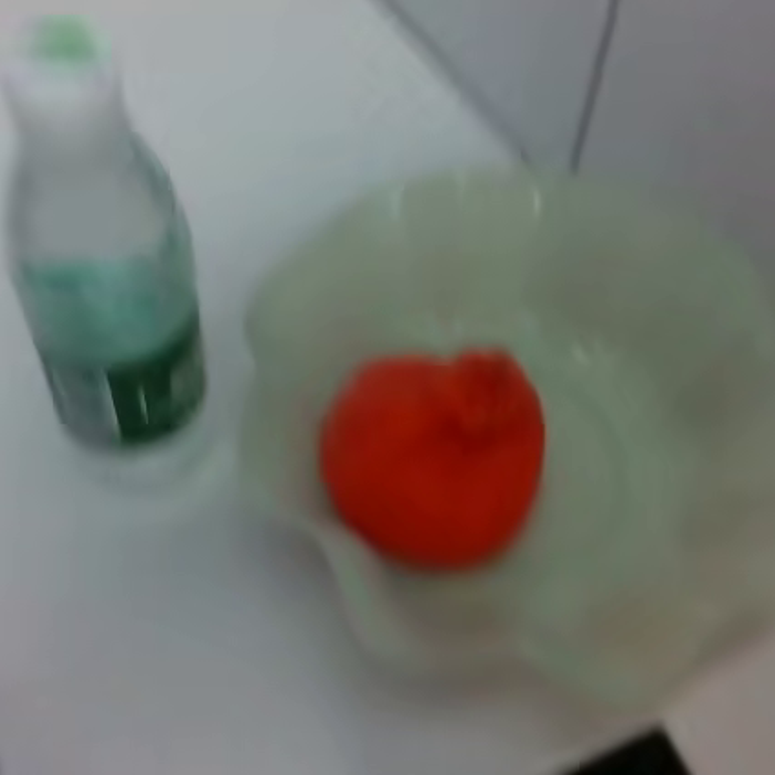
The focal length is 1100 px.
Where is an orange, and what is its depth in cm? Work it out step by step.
Location: (435, 456)
Opposite edges: (320, 471), (542, 455)
Apparent size = sqrt((542 - 320)^2 + (471 - 455)^2) = 223 px
True size ≈ 8.2 cm
Distance from the camera = focal length * true size / apparent size = 1100 * 8.2 / 223 = 40.4 cm
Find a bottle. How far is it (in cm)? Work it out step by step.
Location: (110, 309)
Opposite edges: (8, 245), (185, 218)
Apparent size = sqrt((185 - 8)^2 + (245 - 218)^2) = 179 px
True size ≈ 5.7 cm
Distance from the camera = focal length * true size / apparent size = 1100 * 5.7 / 179 = 35.0 cm
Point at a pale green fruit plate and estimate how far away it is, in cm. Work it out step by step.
Location: (711, 357)
Opposite edges: (498, 658), (572, 180)
Apparent size = sqrt((572 - 498)^2 + (658 - 180)^2) = 484 px
True size ≈ 19.9 cm
Distance from the camera = focal length * true size / apparent size = 1100 * 19.9 / 484 = 45.2 cm
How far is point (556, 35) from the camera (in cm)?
49.0
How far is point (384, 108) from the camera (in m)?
0.576
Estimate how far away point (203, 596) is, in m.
0.415
